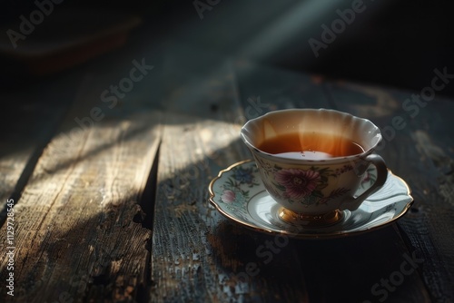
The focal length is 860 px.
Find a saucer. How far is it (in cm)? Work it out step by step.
Position in the image: (265, 210)
Edge pixels: (211, 198), (405, 210)
Apparent size = √((405 - 211)² + (210 - 198)²) = 194 px
True size ≈ 14.2 cm
Depth = focal length · true size / apparent size = 860 · 14.2 / 194 = 62.9 cm
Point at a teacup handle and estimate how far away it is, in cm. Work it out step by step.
Position in the image: (372, 188)
Edge pixels: (350, 210), (383, 160)
Apparent size = √((383 - 350)² + (210 - 160)²) = 60 px
True size ≈ 4.1 cm
Depth = focal length · true size / apparent size = 860 · 4.1 / 60 = 58.8 cm
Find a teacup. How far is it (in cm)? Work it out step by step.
Position in the image: (313, 161)
Edge pixels: (241, 136), (382, 183)
Apparent size = √((382 - 241)² + (183 - 136)²) = 149 px
True size ≈ 10.6 cm
Depth = focal length · true size / apparent size = 860 · 10.6 / 149 = 61.2 cm
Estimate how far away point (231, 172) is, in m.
0.667
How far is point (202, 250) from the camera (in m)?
0.585
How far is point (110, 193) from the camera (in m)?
0.672
